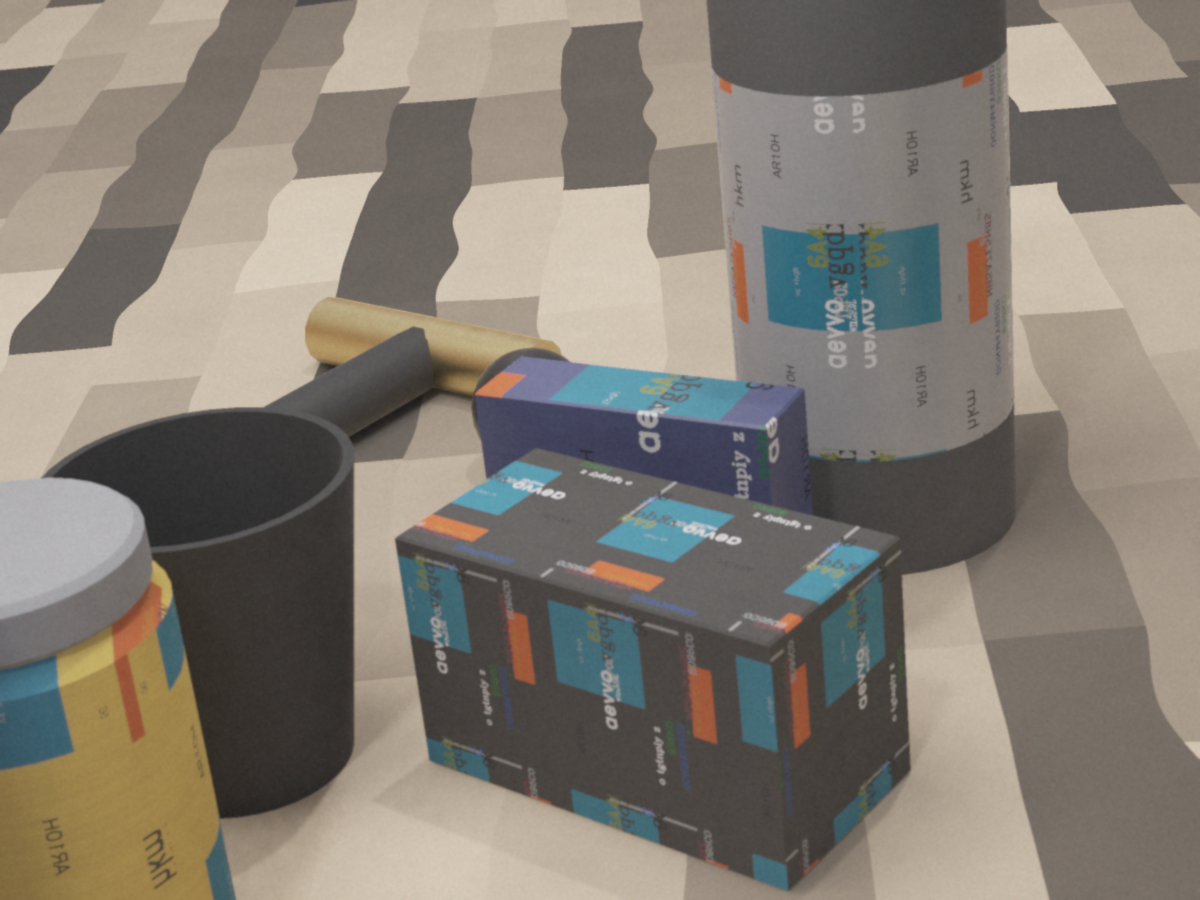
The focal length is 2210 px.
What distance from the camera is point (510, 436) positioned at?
66.3cm

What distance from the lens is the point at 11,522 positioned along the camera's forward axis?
50.3 cm

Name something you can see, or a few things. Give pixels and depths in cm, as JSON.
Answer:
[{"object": "box", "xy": [662, 659], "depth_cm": 54.2}]

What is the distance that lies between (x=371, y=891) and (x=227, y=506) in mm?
129

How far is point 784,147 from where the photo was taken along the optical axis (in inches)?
25.04

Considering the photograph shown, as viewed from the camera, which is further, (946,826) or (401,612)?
(401,612)

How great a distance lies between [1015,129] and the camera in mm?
1072

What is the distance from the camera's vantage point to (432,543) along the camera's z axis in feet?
1.905

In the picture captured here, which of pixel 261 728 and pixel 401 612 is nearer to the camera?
pixel 261 728

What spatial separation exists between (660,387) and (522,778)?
12.7 cm

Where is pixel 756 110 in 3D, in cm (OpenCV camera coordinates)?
(4.5, -9.8, 63.8)

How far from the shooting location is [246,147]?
1.172 m

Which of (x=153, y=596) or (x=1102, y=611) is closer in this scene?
(x=153, y=596)

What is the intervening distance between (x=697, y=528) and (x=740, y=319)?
126 mm

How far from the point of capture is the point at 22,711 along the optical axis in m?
0.472

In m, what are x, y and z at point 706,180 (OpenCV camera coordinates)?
(0.051, -0.128, 1.049)

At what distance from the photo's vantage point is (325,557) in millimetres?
579

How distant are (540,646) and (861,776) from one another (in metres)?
0.089
